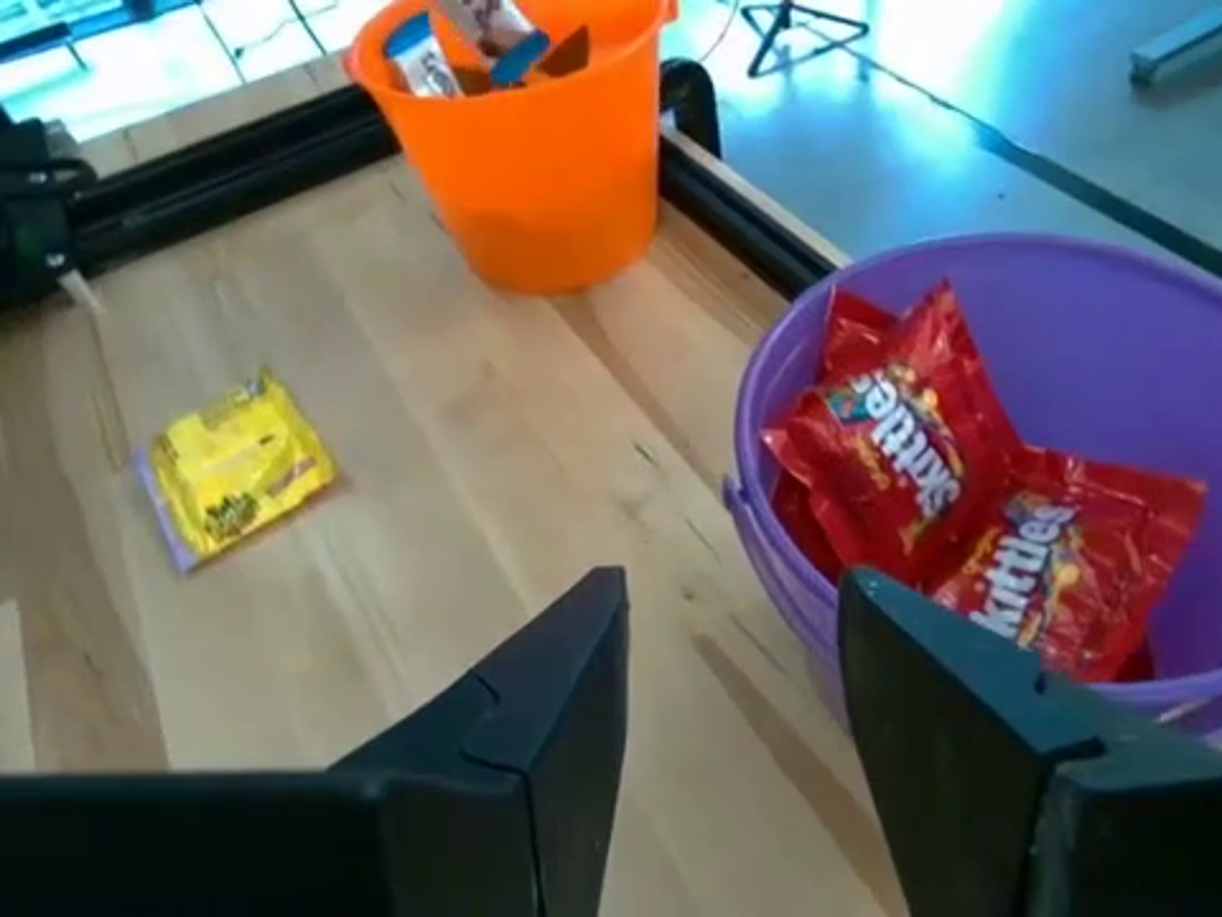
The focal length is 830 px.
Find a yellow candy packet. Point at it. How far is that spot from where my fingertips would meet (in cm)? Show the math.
Where the fingertips would meet: pixel (748, 600), depth ~ 10.9 cm
Yellow candy packet: pixel (235, 462), depth ~ 36.7 cm
Forward = object depth - fingertip depth = 36.7 - 10.9 = 25.8 cm
Right of the fingertips ~ -20.4 cm
Down from the fingertips ~ -1.7 cm
Straight-line distance = sqrt(forward**2 + right**2 + down**2) = sqrt(25.8**2 + (-20.4)**2 + (-1.7)**2) = 32.9 cm
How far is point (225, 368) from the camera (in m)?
0.422
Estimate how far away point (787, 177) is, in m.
1.977
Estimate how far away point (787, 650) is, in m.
0.295
